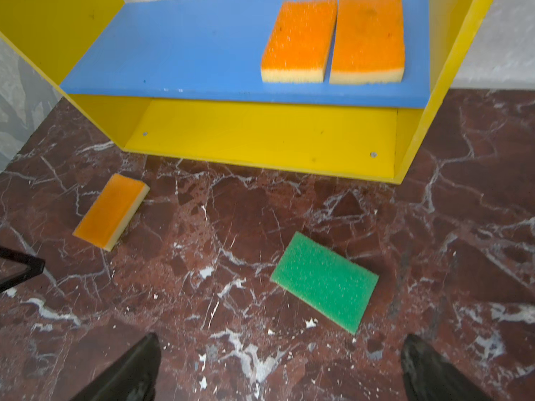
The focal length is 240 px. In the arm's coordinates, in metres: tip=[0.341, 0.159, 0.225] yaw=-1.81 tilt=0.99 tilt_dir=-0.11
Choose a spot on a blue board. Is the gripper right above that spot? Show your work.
Blue board: at (178, 48)
Spot straight below the gripper: (314, 349)
Gap right in the image ≈ -0.161 m
Gap up in the image ≈ 0.346 m
Image right, in the arm's axes = (cos(yaw), sin(yaw)) = (cos(-1.81), sin(-1.81)) = (-0.237, -0.972)
Image up, in the arm's axes = (-sin(yaw), cos(yaw)) = (0.972, -0.237)
Move = gap right × image right + gap up × image up = -0.161 × (-0.237, -0.972) + 0.346 × (0.972, -0.237) = (0.374, 0.074) m
New position = tip + move = (0.341, 0.159) + (0.374, 0.074) = (0.715, 0.233) m
Distance to move = √(0.374² + 0.074²) = 0.381 m
Lined up (within 0.02 m)? 0.381 ≥ 0.02, so no
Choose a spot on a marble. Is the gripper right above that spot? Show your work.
Marble: at (494, 243)
Spot straight below the gripper: (314, 349)
Gap right in the image ≈ 0.228 m
Gap up in the image ≈ 0.110 m
Image right, in the arm's axes = (cos(yaw), sin(yaw)) = (cos(-1.81), sin(-1.81)) = (-0.237, -0.972)
Image up, in the arm's axes = (-sin(yaw), cos(yaw)) = (0.972, -0.237)
Move = gap right × image right + gap up × image up = 0.228 × (-0.237, -0.972) + 0.110 × (0.972, -0.237) = (0.053, -0.248) m
New position = tip + move = (0.341, 0.159) + (0.053, -0.248) = (0.394, -0.089) m
Distance to move = √(0.053² + (-0.248)²) = 0.254 m
Lined up (within 0.02 m)? 0.254 ≥ 0.02, so no
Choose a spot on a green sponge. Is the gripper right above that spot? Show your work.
Green sponge: at (328, 281)
Spot straight below the gripper: (314, 349)
Gap right in the image ≈ 0.022 m
Gap up in the image ≈ 0.067 m
Image right, in the arm's axes = (cos(yaw), sin(yaw)) = (cos(-1.81), sin(-1.81)) = (-0.237, -0.972)
Image up, in the arm's axes = (-sin(yaw), cos(yaw)) = (0.972, -0.237)
Move = gap right × image right + gap up × image up = 0.022 × (-0.237, -0.972) + 0.067 × (0.972, -0.237) = (0.060, -0.037) m
New position = tip + move = (0.341, 0.159) + (0.060, -0.037) = (0.401, 0.122) m
Distance to move = √(0.060² + (-0.037)²) = 0.070 m
Lined up (within 0.02 m)? 0.070 ≥ 0.02, so no
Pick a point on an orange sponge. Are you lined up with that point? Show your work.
Orange sponge: at (297, 50)
Spot straight below the gripper: (314, 349)
Gap right in the image ≈ 0.009 m (as if seen from straight overhead; perspective puts the point's pixel left of the landing spot)
Gap up in the image ≈ 0.265 m
Image right, in the arm's axes = (cos(yaw), sin(yaw)) = (cos(-1.81), sin(-1.81)) = (-0.237, -0.972)
Image up, in the arm's axes = (-sin(yaw), cos(yaw)) = (0.972, -0.237)
Move = gap right × image right + gap up × image up = 0.009 × (-0.237, -0.972) + 0.265 × (0.972, -0.237) = (0.255, -0.072) m
New position = tip + move = (0.341, 0.159) + (0.255, -0.072) = (0.596, 0.087) m
Distance to move = √(0.255² + (-0.072)²) = 0.265 m
Lined up (within 0.02 m)? 0.265 ≥ 0.02, so no
